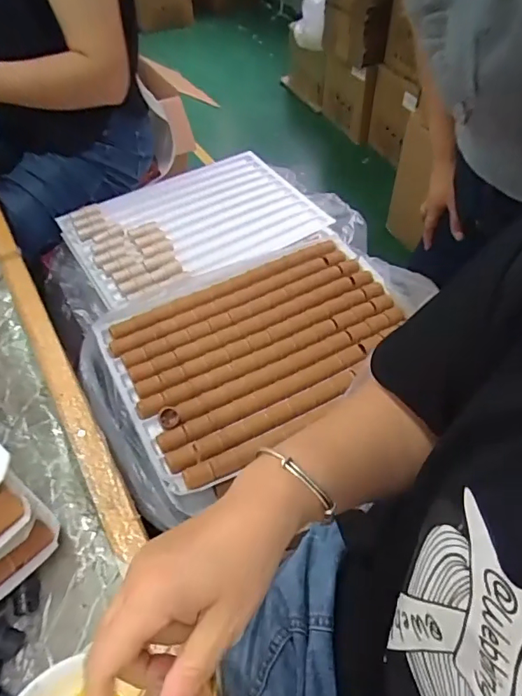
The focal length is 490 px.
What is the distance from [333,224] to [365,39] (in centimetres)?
138.3

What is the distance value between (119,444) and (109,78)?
2.052 feet

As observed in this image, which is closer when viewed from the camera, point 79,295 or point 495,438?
point 495,438

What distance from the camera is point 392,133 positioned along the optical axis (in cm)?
201.9

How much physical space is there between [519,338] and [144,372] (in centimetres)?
54.6

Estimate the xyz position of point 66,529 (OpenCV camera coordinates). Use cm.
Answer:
(-17.4, 16.2, 43.5)

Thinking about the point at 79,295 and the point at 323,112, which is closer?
the point at 79,295

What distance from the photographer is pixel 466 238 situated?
2.306ft

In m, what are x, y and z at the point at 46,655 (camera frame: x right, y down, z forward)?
(-0.168, 0.241, 0.381)

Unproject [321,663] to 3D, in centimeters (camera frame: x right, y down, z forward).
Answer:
(5.0, 26.5, 40.8)

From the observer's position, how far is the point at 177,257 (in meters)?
0.885

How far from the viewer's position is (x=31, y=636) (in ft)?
1.266

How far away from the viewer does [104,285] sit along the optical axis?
0.855 metres

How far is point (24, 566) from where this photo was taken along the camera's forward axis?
0.390m

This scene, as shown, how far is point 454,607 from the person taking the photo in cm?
23.2

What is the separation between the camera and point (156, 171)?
3.863 ft

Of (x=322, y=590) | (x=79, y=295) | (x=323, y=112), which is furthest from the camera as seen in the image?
(x=323, y=112)

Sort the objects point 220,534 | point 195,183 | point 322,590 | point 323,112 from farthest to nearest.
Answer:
point 323,112, point 195,183, point 322,590, point 220,534

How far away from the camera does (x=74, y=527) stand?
1.438 feet

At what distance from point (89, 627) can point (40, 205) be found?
81.0cm

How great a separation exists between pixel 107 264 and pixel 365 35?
1635 mm

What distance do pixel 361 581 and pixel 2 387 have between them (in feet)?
1.374
